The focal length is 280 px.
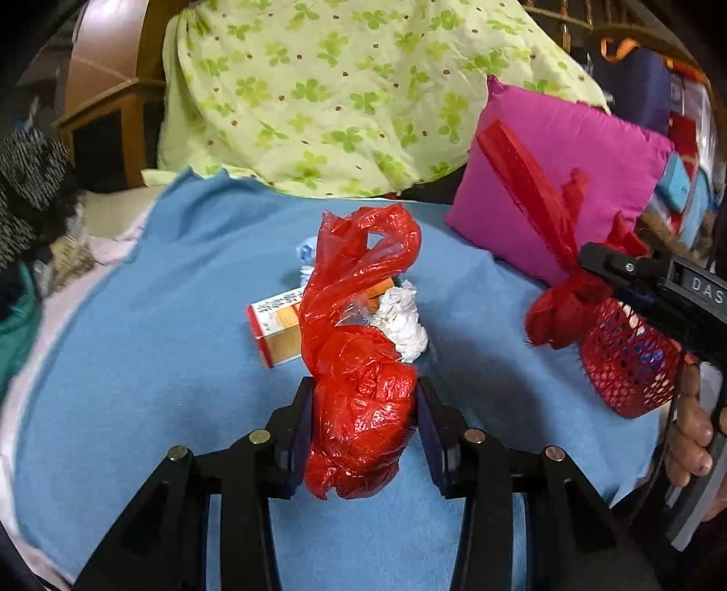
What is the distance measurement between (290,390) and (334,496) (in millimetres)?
101

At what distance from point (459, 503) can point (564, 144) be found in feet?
1.647

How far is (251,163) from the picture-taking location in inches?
27.16

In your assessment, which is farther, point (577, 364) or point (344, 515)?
point (577, 364)

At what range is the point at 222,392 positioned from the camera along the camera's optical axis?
22.5 cm

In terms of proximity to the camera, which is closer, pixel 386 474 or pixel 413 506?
pixel 386 474

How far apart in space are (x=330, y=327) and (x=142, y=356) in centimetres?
26.0

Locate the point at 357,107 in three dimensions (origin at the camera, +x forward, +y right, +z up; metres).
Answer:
(0.755, -0.020, 0.689)

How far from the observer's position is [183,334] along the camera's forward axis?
0.269 meters

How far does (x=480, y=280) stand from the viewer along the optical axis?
400mm

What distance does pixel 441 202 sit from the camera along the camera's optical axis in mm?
824

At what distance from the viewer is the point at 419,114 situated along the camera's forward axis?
69.0 centimetres

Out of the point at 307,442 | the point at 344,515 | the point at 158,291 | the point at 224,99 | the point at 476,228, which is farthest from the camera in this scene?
the point at 224,99

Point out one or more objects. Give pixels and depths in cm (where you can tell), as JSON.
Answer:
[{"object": "magenta cushion", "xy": [610, 162]}, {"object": "pale blue scrap", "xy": [305, 252], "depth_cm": 28.8}, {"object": "green clover-print quilt", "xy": [327, 91], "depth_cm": 71.4}, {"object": "white crumpled wad", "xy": [404, 323], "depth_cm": 25.7}, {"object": "blue blanket", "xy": [136, 345], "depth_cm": 24.6}, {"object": "crumpled red plastic bag", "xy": [358, 363], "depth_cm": 11.2}]

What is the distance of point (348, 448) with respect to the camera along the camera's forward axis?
0.314ft

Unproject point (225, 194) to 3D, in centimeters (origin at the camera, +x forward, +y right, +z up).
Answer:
(52.3, -30.5, 26.0)

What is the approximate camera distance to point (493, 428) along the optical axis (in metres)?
0.219

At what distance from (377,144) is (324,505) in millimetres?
926
